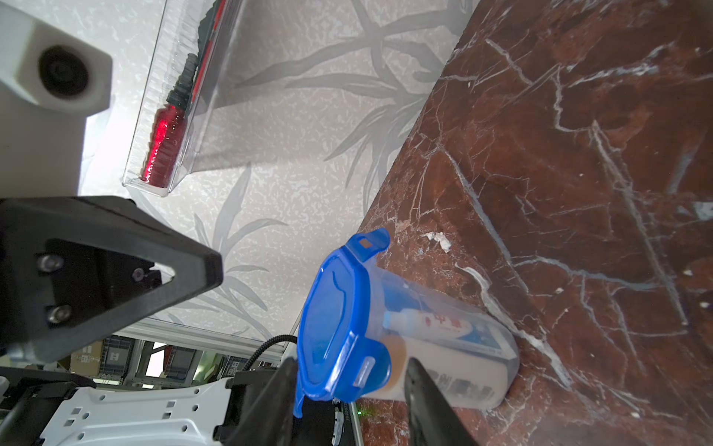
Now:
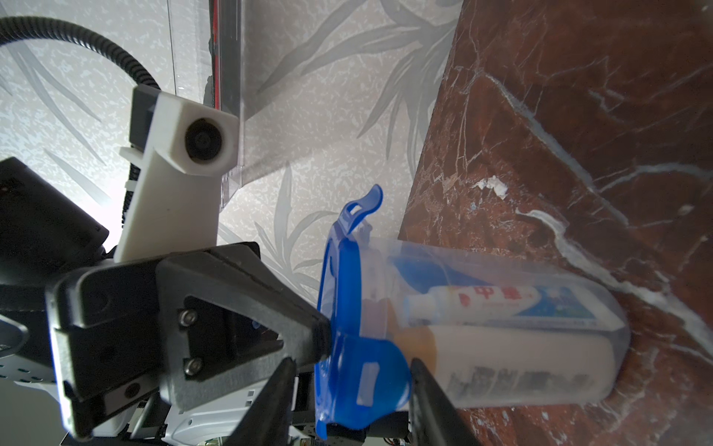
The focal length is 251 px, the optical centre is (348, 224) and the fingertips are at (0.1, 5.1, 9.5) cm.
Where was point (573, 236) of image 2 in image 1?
[493, 293]
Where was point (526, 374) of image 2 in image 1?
[456, 381]
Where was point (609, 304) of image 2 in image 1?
[510, 342]
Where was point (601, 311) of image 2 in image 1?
[505, 346]
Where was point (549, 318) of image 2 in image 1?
[476, 344]
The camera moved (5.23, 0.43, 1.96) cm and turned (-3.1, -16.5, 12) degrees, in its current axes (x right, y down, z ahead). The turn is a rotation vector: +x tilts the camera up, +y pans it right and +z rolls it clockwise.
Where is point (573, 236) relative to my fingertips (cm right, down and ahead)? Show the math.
In image 1: (493, 293)
Lens distortion: small
Corrected for the turn = (493, 293) rotated by (3.1, 16.5, -12) degrees = (624, 247)
Parallax in x = 624 - 573 = 51 px
Pixels from centre = 624 - 348 = 276 px
Depth = (focal length × move right - pixels from centre × move ahead) / parallax = (251 × 5.23 - 276 × 1.96) / 51 = (1312.73 - 540.96) / 51 = 771.77 / 51 = 15.1 cm
Right of the camera = (x - centre x) × depth / focal length = (573 - 348) × 15.1 / 251 = 13.5 cm
Down from the camera = (y - centre y) × depth / focal length = (236 - 224) × 15.1 / 251 = 0.7 cm
From the fingertips = (right, down, depth) - fingertips = (13.5, 0.7, 15.1) - (0.1, 5.1, 9.5) = (13.4, -4.4, 5.6) cm
If I closed now, would that point be between the fingertips? no
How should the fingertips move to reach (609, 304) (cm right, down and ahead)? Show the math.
In image 1: (510, 342)
Lens distortion: small
Corrected for the turn = (510, 342) rotated by (3.1, 16.5, -12) degrees = (663, 304)
Parallax in x = 663 - 609 = 54 px
Pixels from centre = 663 - 348 = 315 px
Depth = (focal length × move right - pixels from centre × move ahead) / parallax = (251 × 5.23 - 315 × 1.96) / 54 = (1312.73 - 617.4) / 54 = 695.33 / 54 = 12.9 cm
Right of the camera ≈ 13.5 cm
Down from the camera ≈ 3.8 cm
From the fingertips = (right, down, depth) - fingertips = (13.5, 3.8, 12.9) - (0.1, 5.1, 9.5) = (13.4, -1.3, 3.4) cm
If I closed now, would that point be between the fingertips? no
